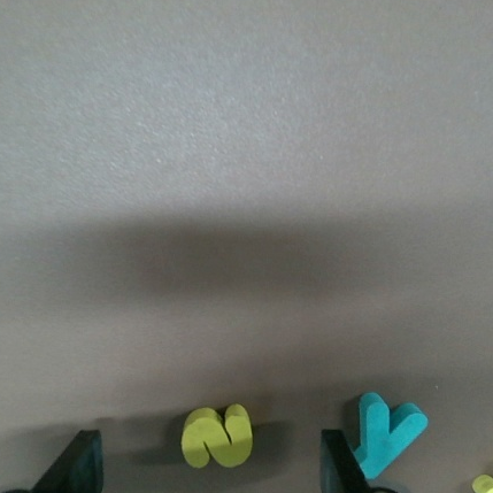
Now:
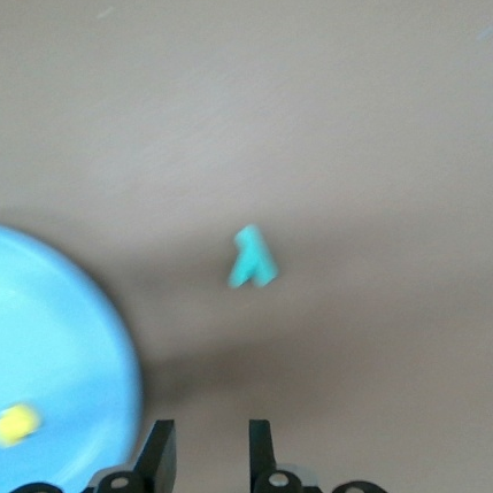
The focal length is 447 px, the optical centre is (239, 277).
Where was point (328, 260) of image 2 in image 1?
[89, 283]
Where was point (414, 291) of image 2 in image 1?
[248, 358]
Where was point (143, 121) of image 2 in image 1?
out of view
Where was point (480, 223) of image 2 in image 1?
[382, 253]
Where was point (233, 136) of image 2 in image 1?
out of view
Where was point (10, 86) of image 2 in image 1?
out of view
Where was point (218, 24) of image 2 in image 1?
out of view
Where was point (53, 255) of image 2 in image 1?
out of view
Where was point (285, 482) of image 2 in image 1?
on the gripper
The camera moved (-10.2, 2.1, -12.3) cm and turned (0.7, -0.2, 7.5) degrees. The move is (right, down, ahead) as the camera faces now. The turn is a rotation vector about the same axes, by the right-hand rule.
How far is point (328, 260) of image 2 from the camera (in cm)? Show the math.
In image 1: (89, 283)
Lens distortion: small
With the camera's turn undone = (89, 283) rotated by (-0.7, 0.2, -7.5) degrees = (93, 308)
Disparity in x = 93 − 328 = -235 px
Pixels from centre = 93 − 239 = -146 px
Depth = (focal length × move right − pixels from centre × move ahead) / disparity = (447 × (-10.2) − (-146) × (-12.3)) / (-235) = (-4559.4 − 1795.8) / (-235) = -6355.2 / (-235) = 27.0 cm
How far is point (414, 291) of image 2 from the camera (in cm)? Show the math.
In image 1: (248, 358)
Lens distortion: small
With the camera's turn undone = (248, 358) rotated by (-0.7, 0.2, -7.5) degrees = (260, 362)
Disparity in x = 260 − 414 = -154 px
Pixels from centre = 260 − 239 = 21 px
Depth = (focal length × move right − pixels from centre × move ahead) / disparity = (447 × (-10.2) − 21 × (-12.3)) / (-154) = (-4559.4 − (-258.3)) / (-154) = -4301.1 / (-154) = 27.9 cm
